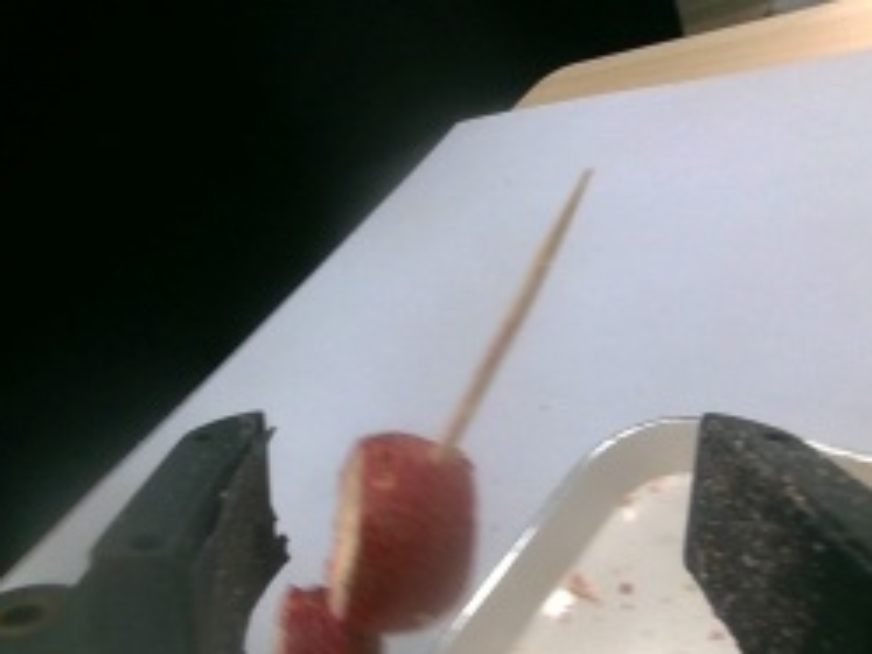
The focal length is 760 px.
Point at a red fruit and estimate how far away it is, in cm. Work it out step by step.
Location: (404, 515)
Endpoints: (392, 631), (416, 440)
Apparent size = sqrt((416 - 392)^2 + (631 - 440)^2) = 193 px
Physical size: about 2.9 cm
Distance = focal length * physical size / apparent size = 760 * 2.9 / 193 = 11.4 cm
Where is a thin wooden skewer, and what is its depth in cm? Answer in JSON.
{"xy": [520, 309], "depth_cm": 34.9}
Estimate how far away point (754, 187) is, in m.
0.31
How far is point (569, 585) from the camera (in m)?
0.22
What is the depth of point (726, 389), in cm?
24.6
